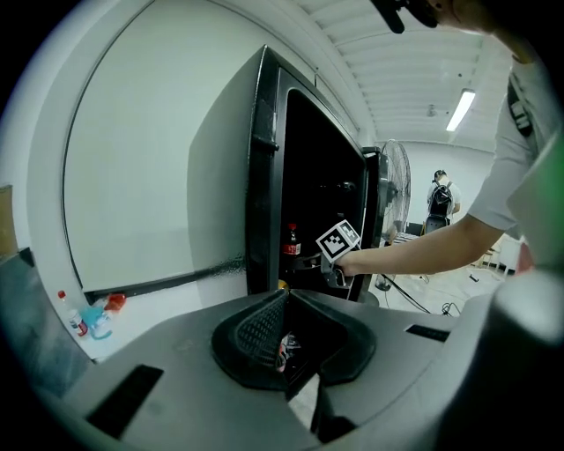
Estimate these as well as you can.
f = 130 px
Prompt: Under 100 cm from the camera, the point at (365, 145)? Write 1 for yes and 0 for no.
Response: 0

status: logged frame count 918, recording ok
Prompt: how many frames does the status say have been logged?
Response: it says 918 frames have been logged.

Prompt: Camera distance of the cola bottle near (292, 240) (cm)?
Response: Approx. 40.2 cm.

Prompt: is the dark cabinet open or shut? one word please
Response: open

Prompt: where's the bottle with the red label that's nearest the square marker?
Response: it's inside the dark cabinet, just to the left of the marker.

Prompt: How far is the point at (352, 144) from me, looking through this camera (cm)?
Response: Approx. 23.0 cm.

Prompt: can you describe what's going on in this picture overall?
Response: someone is reaching an arm toward a dark cabinet that looks like a fridge, holding a device with a black and white square marker on it. the room is white and bright, with a fan and another person in the background. a dark gripper fills the bottom of the view, and a few small items lie off to the left.

